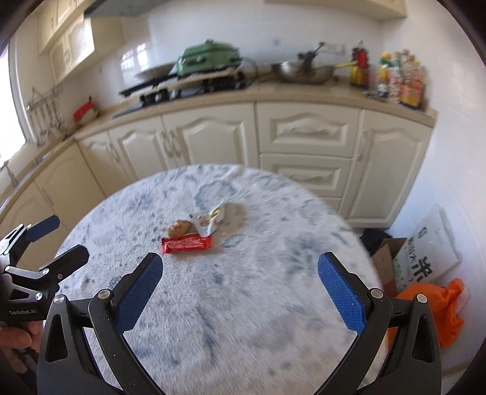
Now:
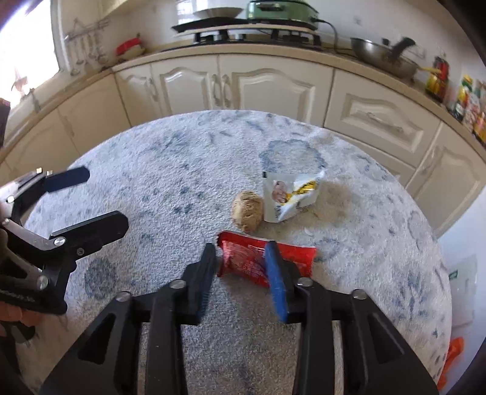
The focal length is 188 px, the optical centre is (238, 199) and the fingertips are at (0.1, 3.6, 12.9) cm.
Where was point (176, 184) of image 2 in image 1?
[150, 226]
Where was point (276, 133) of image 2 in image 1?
[204, 179]
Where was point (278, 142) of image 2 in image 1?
[205, 186]
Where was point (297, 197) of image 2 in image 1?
[213, 218]
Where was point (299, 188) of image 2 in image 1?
[212, 213]
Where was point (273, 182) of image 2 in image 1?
[198, 217]
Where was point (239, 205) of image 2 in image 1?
[175, 224]
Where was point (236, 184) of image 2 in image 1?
[182, 218]
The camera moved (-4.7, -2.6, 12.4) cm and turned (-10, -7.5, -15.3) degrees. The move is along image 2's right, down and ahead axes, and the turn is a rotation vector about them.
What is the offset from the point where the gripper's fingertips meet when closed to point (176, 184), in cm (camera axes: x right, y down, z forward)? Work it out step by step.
Same point in image 1: (150, 226)
Lens distortion: too large to triangulate
Depth ≈ 17.5 cm
Right of the camera ≈ -5.9 cm
Down from the camera ≈ -1.5 cm
Offset = (right, down, depth) − fingertips = (-5.9, -1.5, 17.5) − (0.1, 3.6, 12.9) = (-6.0, -5.1, 4.6) cm
Would closing now pinch that exact spot? no
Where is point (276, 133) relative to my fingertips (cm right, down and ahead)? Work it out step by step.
Same point in image 1: (204, 179)
Lens distortion: too large to triangulate
Depth ≈ 22.2 cm
Right of the camera ≈ 4.8 cm
Down from the camera ≈ -8.3 cm
Offset = (right, down, depth) − fingertips = (4.8, -8.3, 22.2) − (0.1, 3.6, 12.9) = (4.7, -11.9, 9.3) cm
Would closing now pinch that exact spot? no
